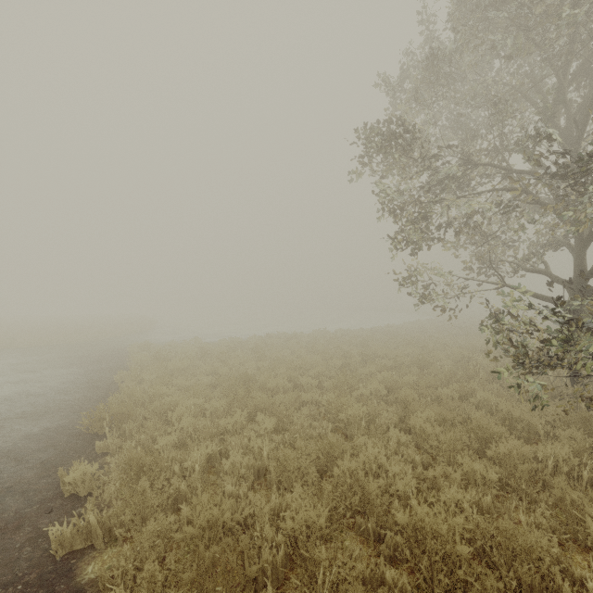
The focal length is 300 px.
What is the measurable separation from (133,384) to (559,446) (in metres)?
9.69

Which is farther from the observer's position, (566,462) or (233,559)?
(566,462)

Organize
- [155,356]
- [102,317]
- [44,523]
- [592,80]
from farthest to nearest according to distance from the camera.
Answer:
[102,317], [155,356], [592,80], [44,523]

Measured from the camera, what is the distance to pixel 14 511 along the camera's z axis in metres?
4.07

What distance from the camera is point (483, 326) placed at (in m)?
6.51

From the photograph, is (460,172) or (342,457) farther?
(460,172)

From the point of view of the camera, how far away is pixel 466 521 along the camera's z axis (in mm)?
3438

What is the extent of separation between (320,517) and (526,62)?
11993 millimetres

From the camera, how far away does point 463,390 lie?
752 centimetres

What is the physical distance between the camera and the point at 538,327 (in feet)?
16.6

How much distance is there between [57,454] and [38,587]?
10.6 ft

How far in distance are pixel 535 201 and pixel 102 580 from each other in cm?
1029

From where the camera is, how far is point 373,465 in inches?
158

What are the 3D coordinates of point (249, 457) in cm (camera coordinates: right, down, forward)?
(-78, 267, 493)

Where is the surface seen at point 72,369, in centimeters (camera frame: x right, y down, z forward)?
(-956, 311, 1266)

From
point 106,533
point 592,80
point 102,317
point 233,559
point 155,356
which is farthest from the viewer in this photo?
point 102,317

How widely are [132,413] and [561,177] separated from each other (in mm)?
9722

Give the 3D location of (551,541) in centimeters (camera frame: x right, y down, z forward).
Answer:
(287, 275, 333)

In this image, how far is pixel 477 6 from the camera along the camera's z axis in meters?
6.86

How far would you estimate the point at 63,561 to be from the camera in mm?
3260
